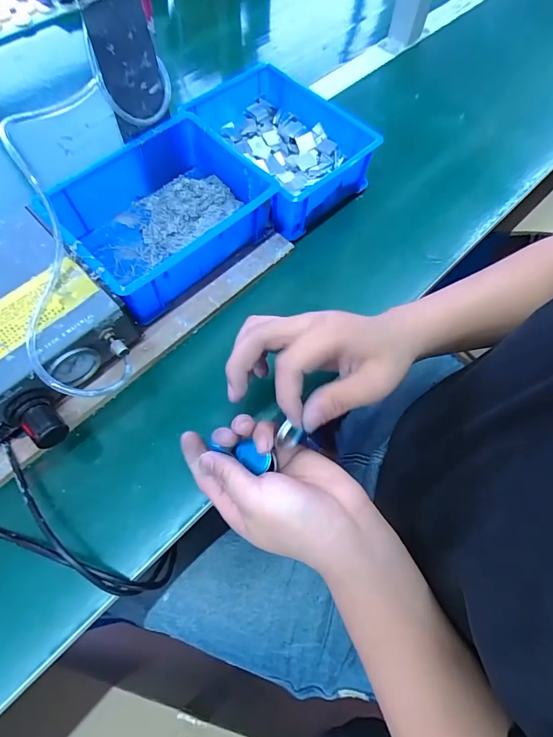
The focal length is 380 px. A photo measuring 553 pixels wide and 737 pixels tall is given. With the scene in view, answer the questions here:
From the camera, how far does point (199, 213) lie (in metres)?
0.403

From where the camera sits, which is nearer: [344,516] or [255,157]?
[344,516]

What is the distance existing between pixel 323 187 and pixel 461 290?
0.182 m

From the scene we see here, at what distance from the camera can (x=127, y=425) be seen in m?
0.367

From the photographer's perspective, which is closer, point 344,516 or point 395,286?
point 344,516

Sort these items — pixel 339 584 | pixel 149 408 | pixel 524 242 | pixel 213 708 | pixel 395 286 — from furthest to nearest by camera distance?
pixel 395 286
pixel 524 242
pixel 213 708
pixel 149 408
pixel 339 584

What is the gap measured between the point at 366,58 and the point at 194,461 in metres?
0.658

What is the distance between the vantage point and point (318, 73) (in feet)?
2.118

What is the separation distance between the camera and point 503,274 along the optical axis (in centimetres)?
37.5

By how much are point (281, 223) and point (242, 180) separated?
0.062m

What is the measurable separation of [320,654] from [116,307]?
0.425 meters

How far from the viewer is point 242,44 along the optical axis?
1010mm

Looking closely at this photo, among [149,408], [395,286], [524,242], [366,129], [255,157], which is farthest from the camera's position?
[395,286]

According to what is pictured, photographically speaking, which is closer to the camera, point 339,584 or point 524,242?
point 339,584

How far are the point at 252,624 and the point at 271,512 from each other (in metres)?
0.239

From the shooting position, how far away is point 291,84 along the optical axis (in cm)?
47.0

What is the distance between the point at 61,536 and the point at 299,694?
35.2 cm

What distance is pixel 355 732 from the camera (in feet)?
1.610

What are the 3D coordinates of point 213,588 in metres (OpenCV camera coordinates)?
(-0.069, 0.244, 0.423)

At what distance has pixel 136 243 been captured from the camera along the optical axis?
1.366 ft

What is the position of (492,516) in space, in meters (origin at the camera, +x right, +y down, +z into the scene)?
(0.133, 0.092, 0.236)

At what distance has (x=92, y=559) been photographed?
0.319 meters

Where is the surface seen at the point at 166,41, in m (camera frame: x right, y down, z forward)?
(-0.238, -0.712, 0.831)
